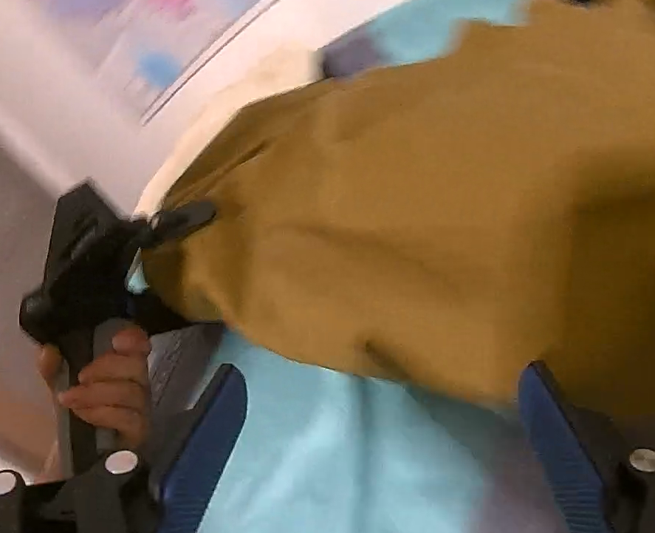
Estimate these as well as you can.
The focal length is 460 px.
From this vantage point, how far off is the spot at pixel (x=128, y=233)?
252 mm
From this vantage point, how far off is the spot at pixel (x=84, y=149)?
1175 mm
From this vantage point, how far off is the spot at pixel (x=218, y=68)?
678 mm
From this vantage point, how far off is the spot at pixel (x=143, y=128)?
936 mm
From this vantage point, how far off is the spot at pixel (x=9, y=330)?
1281 mm
